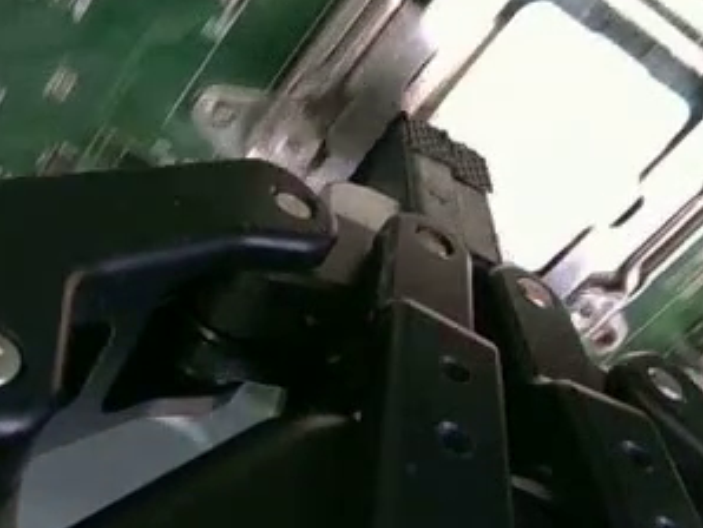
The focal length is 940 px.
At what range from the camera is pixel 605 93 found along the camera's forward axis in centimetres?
16.0

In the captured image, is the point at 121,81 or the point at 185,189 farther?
the point at 121,81

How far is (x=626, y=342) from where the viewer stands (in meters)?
0.204

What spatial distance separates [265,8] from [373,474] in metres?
0.100

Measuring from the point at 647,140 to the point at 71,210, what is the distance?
0.110m

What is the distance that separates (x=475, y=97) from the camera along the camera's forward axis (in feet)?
0.521

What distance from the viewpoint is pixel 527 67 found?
0.156 m

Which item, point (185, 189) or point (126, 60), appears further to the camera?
point (126, 60)

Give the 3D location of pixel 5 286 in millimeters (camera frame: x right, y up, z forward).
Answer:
(-30, -2, 82)

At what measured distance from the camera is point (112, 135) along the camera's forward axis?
6.68 inches

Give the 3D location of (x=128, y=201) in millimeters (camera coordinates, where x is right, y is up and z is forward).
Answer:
(-24, 7, 100)

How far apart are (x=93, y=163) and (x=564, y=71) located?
0.285 ft

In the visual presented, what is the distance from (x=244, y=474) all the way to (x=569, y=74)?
10.2 centimetres

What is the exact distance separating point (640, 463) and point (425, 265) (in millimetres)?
36

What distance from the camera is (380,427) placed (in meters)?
0.083

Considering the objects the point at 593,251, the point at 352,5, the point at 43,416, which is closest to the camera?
the point at 43,416

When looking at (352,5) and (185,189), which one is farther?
(352,5)

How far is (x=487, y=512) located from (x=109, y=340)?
0.043 meters

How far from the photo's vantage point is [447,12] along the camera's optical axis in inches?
5.93

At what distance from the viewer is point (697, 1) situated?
0.155 metres

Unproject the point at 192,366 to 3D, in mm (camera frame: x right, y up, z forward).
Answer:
(-19, -12, 111)

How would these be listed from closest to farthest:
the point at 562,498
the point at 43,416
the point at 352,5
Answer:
1. the point at 43,416
2. the point at 562,498
3. the point at 352,5

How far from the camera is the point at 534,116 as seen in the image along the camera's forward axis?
6.34 inches
